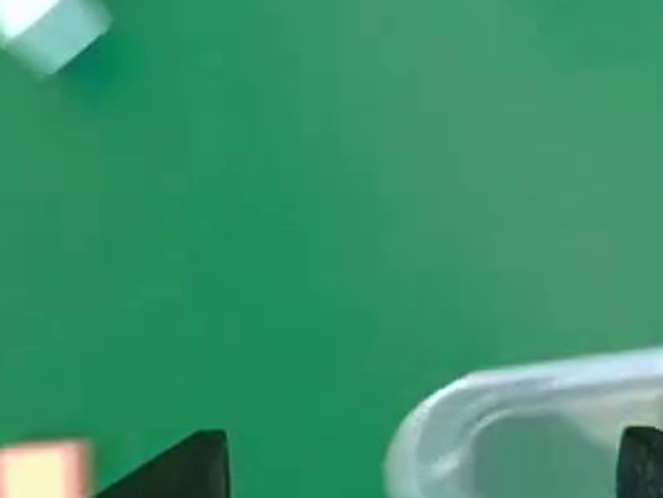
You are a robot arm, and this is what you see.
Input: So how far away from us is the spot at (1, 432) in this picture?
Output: 298 millimetres
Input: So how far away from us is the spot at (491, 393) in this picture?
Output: 193 millimetres
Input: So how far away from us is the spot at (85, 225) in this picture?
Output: 306 millimetres
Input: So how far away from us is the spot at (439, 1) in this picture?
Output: 294 millimetres
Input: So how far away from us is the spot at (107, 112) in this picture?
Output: 313 millimetres
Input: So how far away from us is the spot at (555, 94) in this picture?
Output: 279 millimetres
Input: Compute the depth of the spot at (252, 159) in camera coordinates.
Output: 297 millimetres
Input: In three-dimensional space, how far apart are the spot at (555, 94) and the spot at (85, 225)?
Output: 179 millimetres
